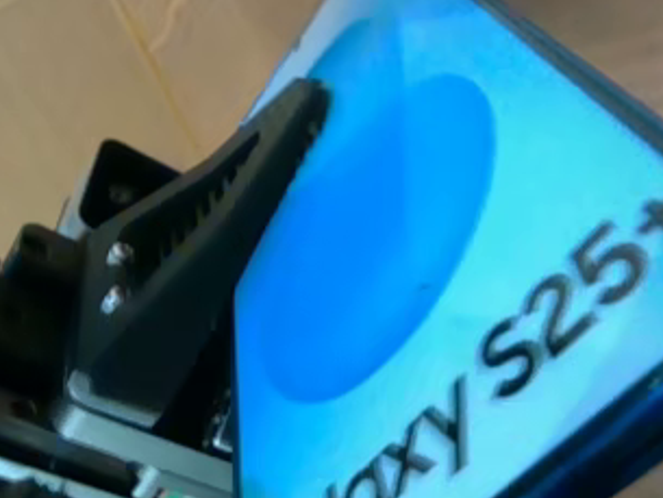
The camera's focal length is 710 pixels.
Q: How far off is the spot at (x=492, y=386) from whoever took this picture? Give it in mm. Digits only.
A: 69
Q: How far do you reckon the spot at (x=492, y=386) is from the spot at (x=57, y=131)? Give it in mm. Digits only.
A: 733
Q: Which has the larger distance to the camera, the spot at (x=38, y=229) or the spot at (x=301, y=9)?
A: spot at (x=301, y=9)
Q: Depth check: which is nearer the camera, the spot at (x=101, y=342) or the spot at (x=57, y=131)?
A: spot at (x=101, y=342)
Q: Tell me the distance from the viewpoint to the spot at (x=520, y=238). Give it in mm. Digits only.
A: 76
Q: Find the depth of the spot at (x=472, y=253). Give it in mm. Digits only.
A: 82
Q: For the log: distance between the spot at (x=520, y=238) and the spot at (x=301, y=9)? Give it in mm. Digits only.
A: 303
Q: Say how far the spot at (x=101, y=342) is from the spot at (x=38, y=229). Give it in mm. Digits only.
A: 59
